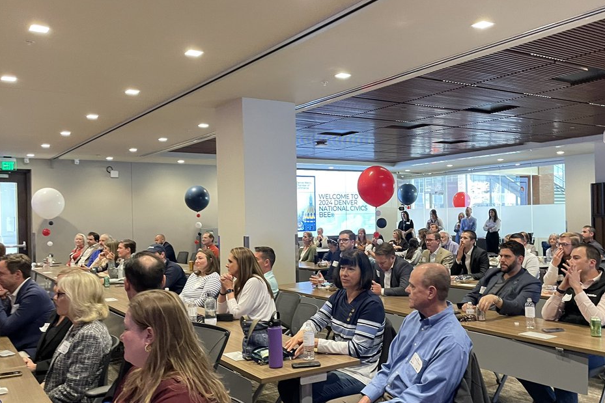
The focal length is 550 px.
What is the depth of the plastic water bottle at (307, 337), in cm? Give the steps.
Opposite edges: (309, 319), (307, 360)
Actual size ≈ 23.5 cm
Size in pixels = √((309 - 307)² + (360 - 319)²) = 41 px
Distance from the camera = focal length × actual size / size in pixels = 550 × 23.5 / 41 = 315.2 cm
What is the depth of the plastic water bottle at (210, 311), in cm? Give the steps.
Opposite edges: (210, 294), (210, 324)
Actual size ≈ 26.5 cm
Size in pixels = 324 - 294 = 30 px
Distance from the camera = focal length × actual size / size in pixels = 550 × 26.5 / 30 = 485.8 cm
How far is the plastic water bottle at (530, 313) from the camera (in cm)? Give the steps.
Opposite edges: (529, 297), (530, 329)
Actual size ≈ 23.8 cm
Size in pixels = √((530 - 529)² + (329 - 297)²) = 32 px
Distance from the camera = focal length × actual size / size in pixels = 550 × 23.8 / 32 = 409.1 cm
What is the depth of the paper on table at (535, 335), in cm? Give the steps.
Opposite edges: (520, 333), (553, 338)
Actual size ≈ 22.5 cm
Size in pixels = √((553 - 520)² + (338 - 333)²) = 33 px
Distance from the camera = focal length × actual size / size in pixels = 550 × 22.5 / 33 = 375.0 cm
